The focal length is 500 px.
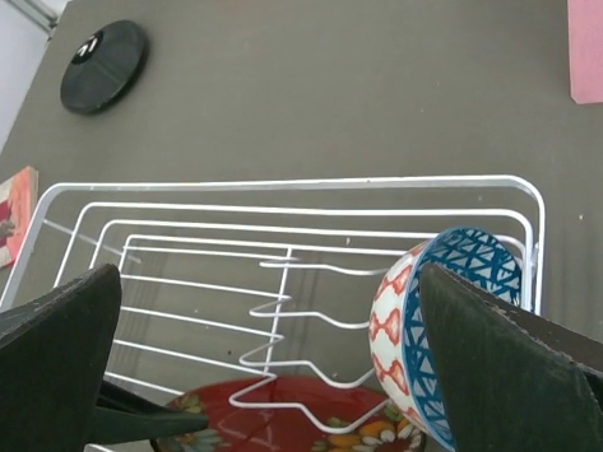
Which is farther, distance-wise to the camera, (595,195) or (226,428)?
(595,195)

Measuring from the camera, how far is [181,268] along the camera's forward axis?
483 millimetres

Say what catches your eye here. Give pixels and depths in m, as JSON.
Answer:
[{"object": "bowl", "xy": [389, 327], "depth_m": 0.245}]

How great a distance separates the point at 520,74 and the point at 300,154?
7.80 inches

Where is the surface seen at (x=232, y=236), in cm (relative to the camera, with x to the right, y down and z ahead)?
(-6.5, 0.9, 47.0)

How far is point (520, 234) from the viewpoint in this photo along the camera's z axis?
1.172 ft

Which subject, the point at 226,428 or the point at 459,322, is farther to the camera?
the point at 226,428

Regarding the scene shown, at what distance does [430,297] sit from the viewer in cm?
14.1

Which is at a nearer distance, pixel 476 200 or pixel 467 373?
pixel 467 373

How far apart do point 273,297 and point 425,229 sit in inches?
5.42

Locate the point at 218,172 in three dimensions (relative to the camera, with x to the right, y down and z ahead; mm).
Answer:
(-85, -55, 509)

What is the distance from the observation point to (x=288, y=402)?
311mm

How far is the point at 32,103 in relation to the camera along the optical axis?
0.736m

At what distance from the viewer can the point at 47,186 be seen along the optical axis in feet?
2.085

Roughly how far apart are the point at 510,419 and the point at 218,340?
1.190ft

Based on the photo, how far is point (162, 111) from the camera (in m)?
0.585

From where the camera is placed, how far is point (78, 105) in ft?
2.137

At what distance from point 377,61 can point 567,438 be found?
1.431 ft
